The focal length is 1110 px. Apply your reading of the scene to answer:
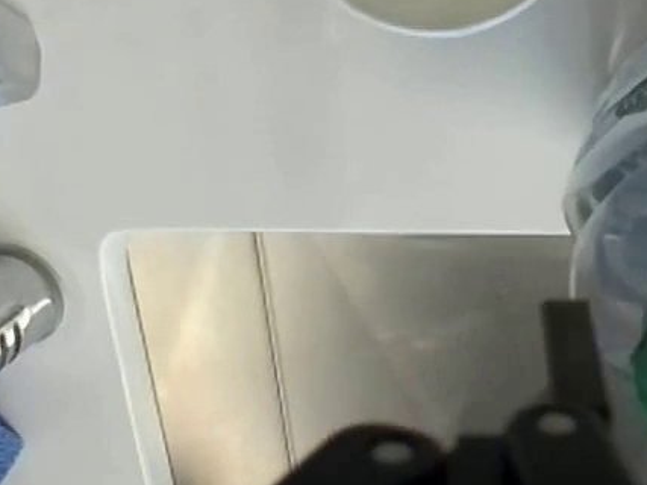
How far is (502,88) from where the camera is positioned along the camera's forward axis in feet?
1.365

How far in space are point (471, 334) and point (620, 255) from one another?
438 millimetres

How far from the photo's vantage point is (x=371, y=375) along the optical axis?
2.268 feet

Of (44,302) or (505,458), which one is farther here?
(44,302)

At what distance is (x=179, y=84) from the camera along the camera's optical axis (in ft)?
1.494

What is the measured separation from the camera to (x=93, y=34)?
459mm

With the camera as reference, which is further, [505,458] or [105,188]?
[105,188]

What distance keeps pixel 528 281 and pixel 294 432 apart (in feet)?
0.618

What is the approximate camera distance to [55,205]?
49.5 cm

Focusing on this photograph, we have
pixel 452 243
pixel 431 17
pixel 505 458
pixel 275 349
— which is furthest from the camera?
pixel 275 349

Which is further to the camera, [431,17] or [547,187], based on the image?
[547,187]

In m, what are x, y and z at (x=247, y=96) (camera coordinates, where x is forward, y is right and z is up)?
(0.449, -0.029, 0.058)

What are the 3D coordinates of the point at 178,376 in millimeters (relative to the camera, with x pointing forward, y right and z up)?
(676, -84, -80)

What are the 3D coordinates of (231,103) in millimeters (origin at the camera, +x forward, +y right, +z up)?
(452, -35, 55)

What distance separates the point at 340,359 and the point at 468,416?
0.087 metres

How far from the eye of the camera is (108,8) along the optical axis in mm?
453

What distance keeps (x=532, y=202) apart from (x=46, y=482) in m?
0.282

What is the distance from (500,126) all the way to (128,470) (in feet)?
0.820

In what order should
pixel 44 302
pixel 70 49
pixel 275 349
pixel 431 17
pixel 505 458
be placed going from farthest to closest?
pixel 275 349 → pixel 44 302 → pixel 70 49 → pixel 431 17 → pixel 505 458

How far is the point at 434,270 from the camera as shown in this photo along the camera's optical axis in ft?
2.141

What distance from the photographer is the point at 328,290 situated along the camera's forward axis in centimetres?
67.4

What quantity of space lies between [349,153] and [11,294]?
0.520 feet

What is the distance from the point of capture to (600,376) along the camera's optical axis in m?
0.138
